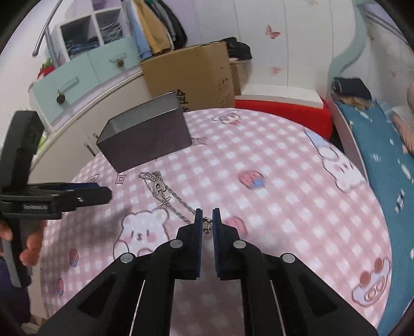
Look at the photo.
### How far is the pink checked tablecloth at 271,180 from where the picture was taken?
Estimated at 17.6 centimetres.

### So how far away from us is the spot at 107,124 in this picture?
The depth is 25.2 centimetres.

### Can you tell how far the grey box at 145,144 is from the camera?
Approximately 22.4 centimetres.

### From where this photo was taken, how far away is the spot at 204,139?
The spot at 204,139 sits about 25.3 centimetres away.

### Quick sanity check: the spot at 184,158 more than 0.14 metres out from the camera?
Yes

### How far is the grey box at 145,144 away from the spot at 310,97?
About 124.5 centimetres apart.

